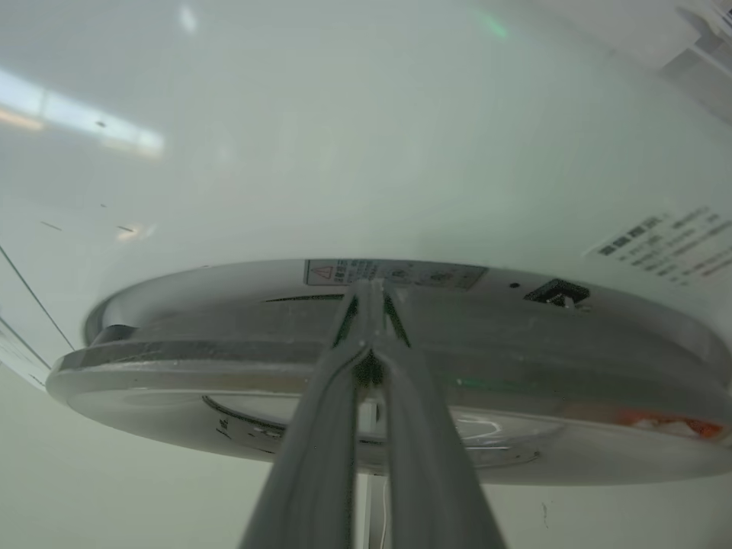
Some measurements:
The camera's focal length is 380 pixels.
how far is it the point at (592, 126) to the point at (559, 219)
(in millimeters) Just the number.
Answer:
33
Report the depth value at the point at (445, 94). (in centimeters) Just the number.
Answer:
8.8
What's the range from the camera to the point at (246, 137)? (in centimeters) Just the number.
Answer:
10.1
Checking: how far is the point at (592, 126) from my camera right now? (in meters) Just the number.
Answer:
0.095
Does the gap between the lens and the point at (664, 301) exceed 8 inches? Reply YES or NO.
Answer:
NO.
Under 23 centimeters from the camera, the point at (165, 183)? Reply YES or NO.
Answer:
YES.
